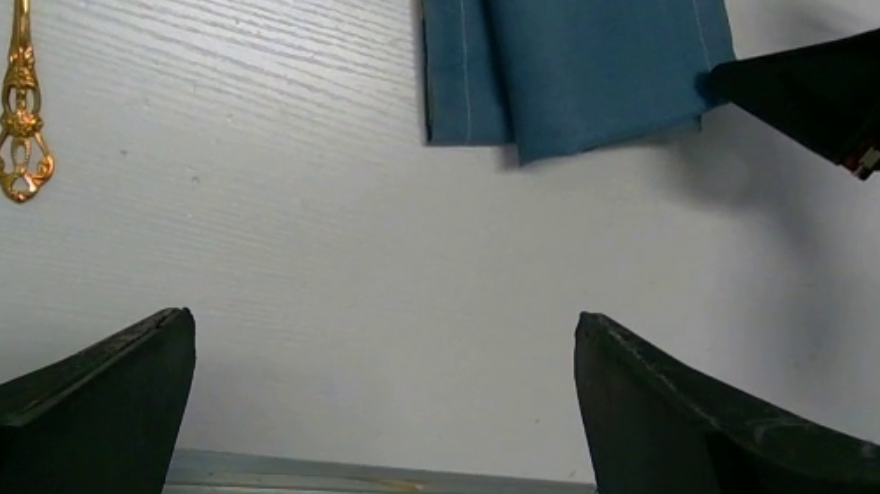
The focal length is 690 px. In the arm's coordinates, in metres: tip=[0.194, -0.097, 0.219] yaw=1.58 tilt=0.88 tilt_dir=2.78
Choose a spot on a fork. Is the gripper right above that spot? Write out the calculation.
Fork: pixel (20, 14)
Where the gripper would land: (229, 251)
Offset right in the image ≈ -0.089 m
Offset up in the image ≈ 0.106 m
Image right, in the arm's axes = (cos(yaw), sin(yaw)) = (cos(1.58), sin(1.58)) = (-0.009, 1.000)
Image up, in the arm's axes = (-sin(yaw), cos(yaw)) = (-1.000, -0.009)
Move = offset right × image right + offset up × image up = -0.089 × (-0.009, 1.000) + 0.106 × (-1.000, -0.009) = (-0.105, -0.090) m
Target = tip + move = (0.194, -0.097) + (-0.105, -0.090) = (0.089, -0.187) m
Length of the move = √((-0.105)² + (-0.090)²) = 0.138 m
Lined up (within 0.02 m)? 0.138 ≥ 0.02, so no
